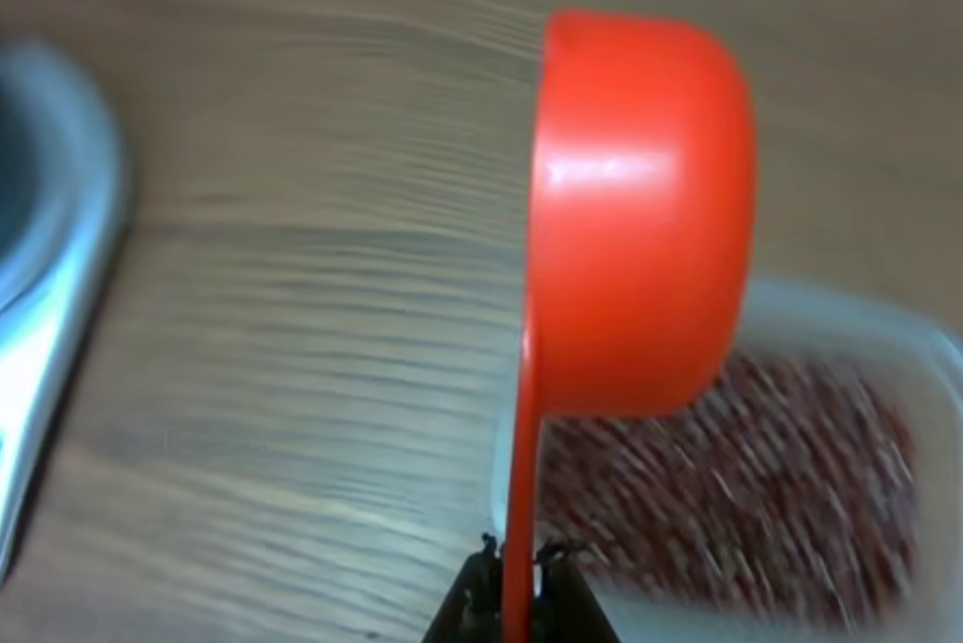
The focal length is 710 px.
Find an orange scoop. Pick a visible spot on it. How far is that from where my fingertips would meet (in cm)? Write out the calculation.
Where the fingertips would meet: at (537, 592), depth ≈ 9.5 cm
Orange scoop: at (639, 240), depth ≈ 9.5 cm
Ahead = object depth - fingertip depth = 9.5 - 9.5 = 0.0 cm
Right of the fingertips ≈ 1.4 cm
Down from the fingertips ≈ -4.7 cm
Distance = √(ahead² + right² + down²) = √(0.0² + 1.4² + (-4.7)²) = 4.9 cm
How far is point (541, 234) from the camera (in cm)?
9.7
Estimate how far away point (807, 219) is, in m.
0.315
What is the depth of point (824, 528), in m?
0.261
